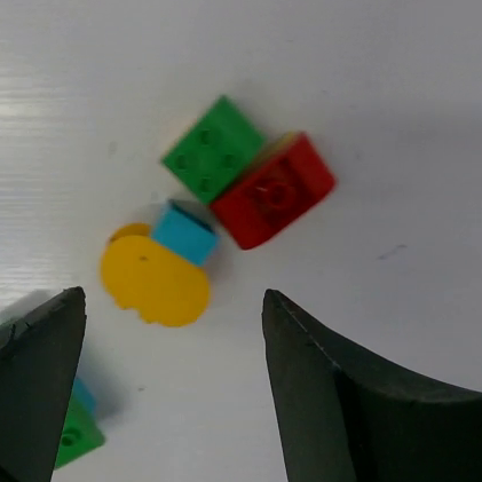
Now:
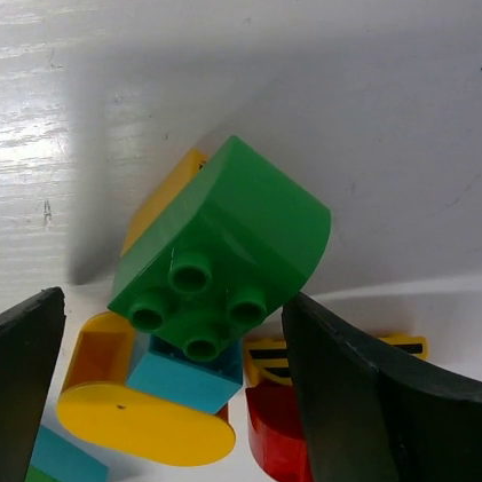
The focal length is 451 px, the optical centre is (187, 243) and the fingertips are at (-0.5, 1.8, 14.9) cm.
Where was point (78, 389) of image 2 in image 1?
[119, 243]
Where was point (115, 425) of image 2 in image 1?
[135, 278]
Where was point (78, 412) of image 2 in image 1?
[114, 264]
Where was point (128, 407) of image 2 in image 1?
[147, 258]
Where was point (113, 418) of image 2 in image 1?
[135, 270]
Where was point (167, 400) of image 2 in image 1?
[173, 253]
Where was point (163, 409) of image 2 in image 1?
[169, 261]
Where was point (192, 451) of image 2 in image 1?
[181, 308]
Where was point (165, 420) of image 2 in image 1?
[169, 273]
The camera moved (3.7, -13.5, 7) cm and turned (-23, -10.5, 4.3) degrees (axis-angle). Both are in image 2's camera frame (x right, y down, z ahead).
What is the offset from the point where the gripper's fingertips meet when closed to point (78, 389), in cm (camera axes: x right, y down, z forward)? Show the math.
Same point in image 1: (119, 243)
Lens distortion: small
Without the rotation = (119, 243) rotated by (23, 10.5, -4.3) degrees = (194, 55)
Parallax in y = 55 - 389 = -334 px
Pixels from centre = 55 - 243 = -188 px
Depth = (focal length * move down - pixels from centre * move ahead) / parallax = (451 * (-13.5) - (-188) * 7) / (-334) = (-6088.5 - (-1316)) / (-334) = -4772.5 / (-334) = 14.3 cm
Right of the camera = (x - centre x) * depth / focal length = (78 - 187) * 14.3 / 451 = -3.5 cm
Down from the camera = (y - centre y) * depth / focal length = (389 - 243) * 14.3 / 451 = 4.6 cm
Offset = (right, down, depth) - fingertips = (-3.5, 4.6, 14.3) - (-0.5, 1.8, 14.9) = (-3.0, 2.8, -0.6) cm
Between the fingers? maybe
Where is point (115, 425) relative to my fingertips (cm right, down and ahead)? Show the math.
Same point in image 1: (135, 278)
Lens distortion: small
Without the rotation = (135, 278) rotated by (23, 10.5, -4.3) degrees = (214, 92)
Parallax in y = 92 - 425 = -333 px
Pixels from centre = 92 - 243 = -151 px
Depth = (focal length * move down - pixels from centre * move ahead) / parallax = (451 * (-13.5) - (-151) * 7) / (-333) = (-6088.5 - (-1057)) / (-333) = -5031.5 / (-333) = 15.1 cm
Right of the camera = (x - centre x) * depth / focal length = (115 - 187) * 15.1 / 451 = -2.4 cm
Down from the camera = (y - centre y) * depth / focal length = (425 - 243) * 15.1 / 451 = 6.1 cm
Offset = (right, down, depth) - fingertips = (-2.4, 6.1, 15.1) - (-0.5, 1.8, 14.9) = (-1.9, 4.3, 0.2) cm
Between the fingers? no
